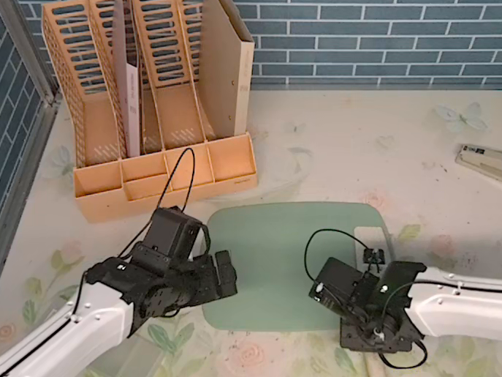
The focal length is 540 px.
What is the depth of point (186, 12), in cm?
108.6
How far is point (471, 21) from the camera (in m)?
1.130
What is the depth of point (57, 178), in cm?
108.5
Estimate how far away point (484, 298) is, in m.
0.544
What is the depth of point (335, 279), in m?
0.690
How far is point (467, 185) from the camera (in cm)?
107.7
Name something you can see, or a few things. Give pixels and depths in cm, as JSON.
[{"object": "white papers in organizer", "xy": [128, 76], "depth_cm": 86.1}]
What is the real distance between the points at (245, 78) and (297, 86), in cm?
36.8
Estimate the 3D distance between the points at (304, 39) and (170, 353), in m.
0.677
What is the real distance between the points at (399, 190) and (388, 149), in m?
0.108
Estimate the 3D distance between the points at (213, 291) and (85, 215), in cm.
36.1
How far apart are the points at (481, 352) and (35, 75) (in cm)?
105.4
